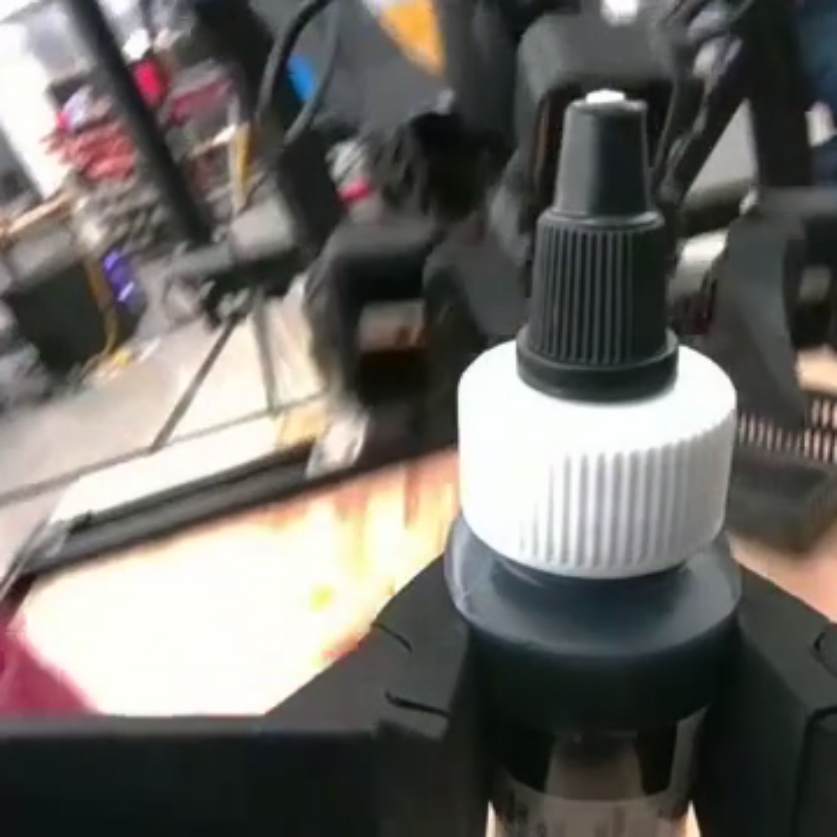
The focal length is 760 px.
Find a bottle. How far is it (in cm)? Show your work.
Location: (591, 573)
Endpoints: (461, 463), (728, 463)
Span in the image = 728 - 461 = 267 px
Real span ~ 2.7 cm
Distance from the camera = focal length * real span / span in the image = 760 * 2.7 / 267 = 7.7 cm
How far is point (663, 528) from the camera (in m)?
0.072
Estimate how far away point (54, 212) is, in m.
4.295
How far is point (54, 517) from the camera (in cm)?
73.9
